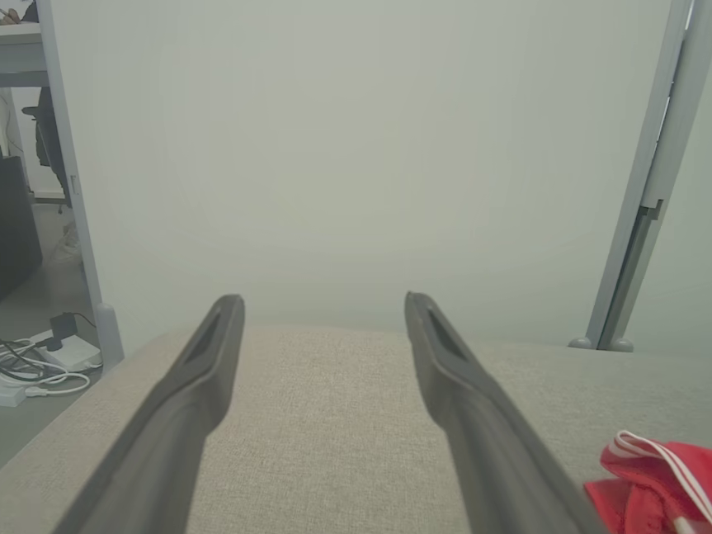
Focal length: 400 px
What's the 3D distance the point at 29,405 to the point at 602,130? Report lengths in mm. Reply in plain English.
The direct distance between the point at 29,405 and the point at 602,130 works out to 1381 mm.

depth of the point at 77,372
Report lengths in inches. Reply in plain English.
Measured from the camera, the point at 77,372 is 41.5 in away.

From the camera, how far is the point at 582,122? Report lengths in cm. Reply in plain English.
The z-distance from the camera to the point at 582,122 is 67.3 cm.

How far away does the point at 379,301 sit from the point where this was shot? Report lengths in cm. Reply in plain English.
The point at 379,301 lies at roughly 78.9 cm from the camera.

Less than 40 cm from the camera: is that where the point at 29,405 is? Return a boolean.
false

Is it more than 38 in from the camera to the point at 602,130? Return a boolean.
false

